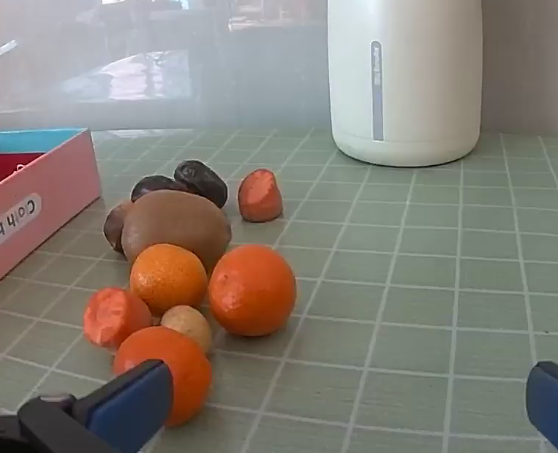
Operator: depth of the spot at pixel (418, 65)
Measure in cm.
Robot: Roughly 37.9 cm.
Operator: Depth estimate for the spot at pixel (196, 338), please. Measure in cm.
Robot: Approximately 22.3 cm.
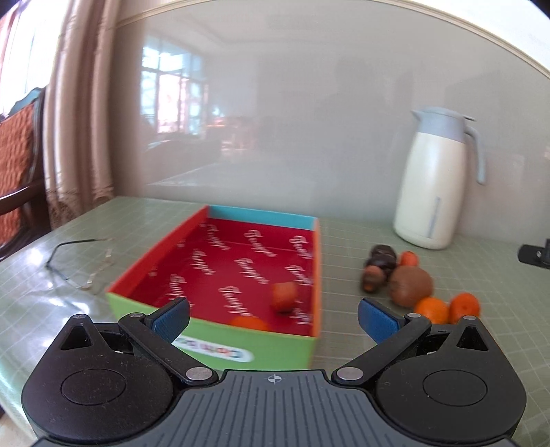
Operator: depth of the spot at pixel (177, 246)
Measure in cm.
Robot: Roughly 29.0 cm.
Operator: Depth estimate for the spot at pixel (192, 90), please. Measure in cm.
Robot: Approximately 51.0 cm.
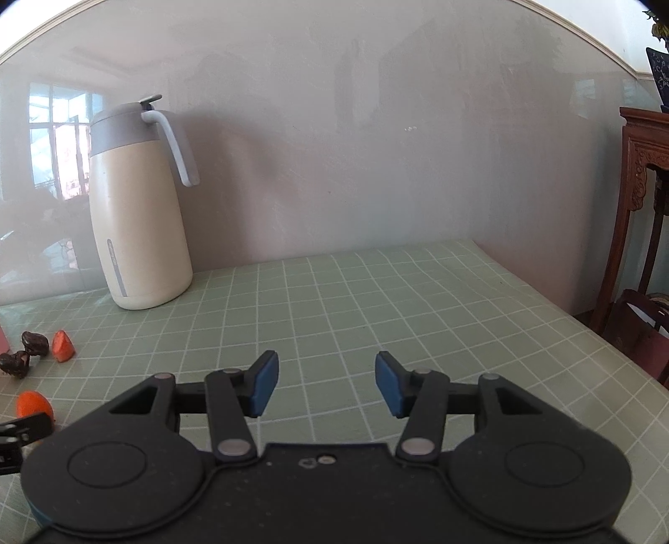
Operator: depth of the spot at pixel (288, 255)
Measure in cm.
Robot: Roughly 49.3 cm.
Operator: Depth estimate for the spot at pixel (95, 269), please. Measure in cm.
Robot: Approximately 44.1 cm.
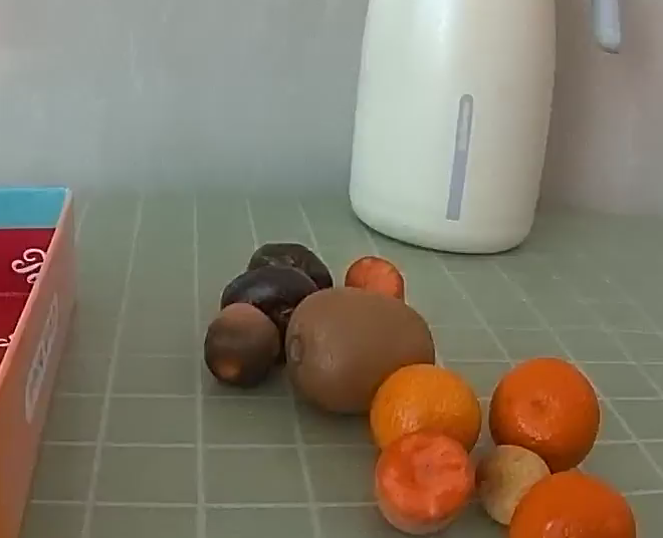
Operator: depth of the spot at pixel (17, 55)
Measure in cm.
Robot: Roughly 50.7 cm.
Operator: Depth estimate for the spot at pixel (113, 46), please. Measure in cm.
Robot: Approximately 51.8 cm.
